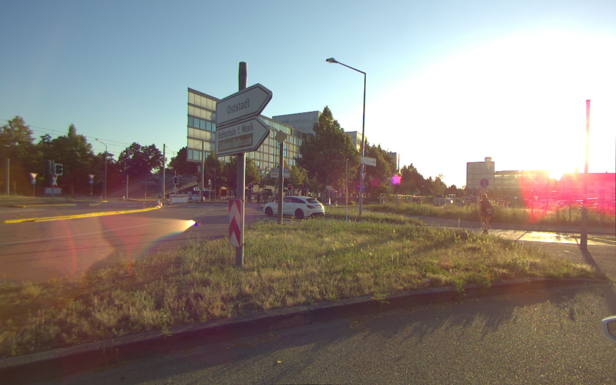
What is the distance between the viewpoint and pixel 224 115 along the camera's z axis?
554cm

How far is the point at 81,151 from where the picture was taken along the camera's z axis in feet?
185

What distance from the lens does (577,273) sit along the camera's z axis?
237 inches

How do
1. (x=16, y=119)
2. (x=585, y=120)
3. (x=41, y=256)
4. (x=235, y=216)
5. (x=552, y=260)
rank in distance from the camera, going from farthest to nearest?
(x=16, y=119) → (x=585, y=120) → (x=552, y=260) → (x=41, y=256) → (x=235, y=216)

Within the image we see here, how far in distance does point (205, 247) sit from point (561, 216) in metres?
21.5

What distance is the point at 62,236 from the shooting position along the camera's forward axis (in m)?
8.73

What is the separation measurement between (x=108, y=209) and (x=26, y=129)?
55.1 m

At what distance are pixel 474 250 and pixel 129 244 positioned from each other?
856 centimetres

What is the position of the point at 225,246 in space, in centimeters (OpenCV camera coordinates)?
(-187, 109, 697)

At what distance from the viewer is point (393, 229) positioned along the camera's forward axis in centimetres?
1098

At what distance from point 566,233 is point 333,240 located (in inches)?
464

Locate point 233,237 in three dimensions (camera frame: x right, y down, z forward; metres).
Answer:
(-1.29, 0.69, 5.28)

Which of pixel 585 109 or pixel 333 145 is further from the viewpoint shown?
pixel 333 145

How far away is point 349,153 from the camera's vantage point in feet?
155

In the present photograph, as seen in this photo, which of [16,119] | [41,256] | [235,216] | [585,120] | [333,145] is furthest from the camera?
[16,119]

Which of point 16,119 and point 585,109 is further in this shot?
point 16,119

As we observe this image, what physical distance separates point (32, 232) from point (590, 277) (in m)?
13.5

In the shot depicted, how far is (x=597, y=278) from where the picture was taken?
19.4 feet

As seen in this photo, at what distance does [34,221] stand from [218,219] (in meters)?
6.58

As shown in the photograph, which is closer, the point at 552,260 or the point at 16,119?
the point at 552,260

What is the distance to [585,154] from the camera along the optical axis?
32.8 feet

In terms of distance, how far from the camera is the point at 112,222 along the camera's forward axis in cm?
1218

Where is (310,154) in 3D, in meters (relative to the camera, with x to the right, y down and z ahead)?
(-0.01, -5.74, 47.33)
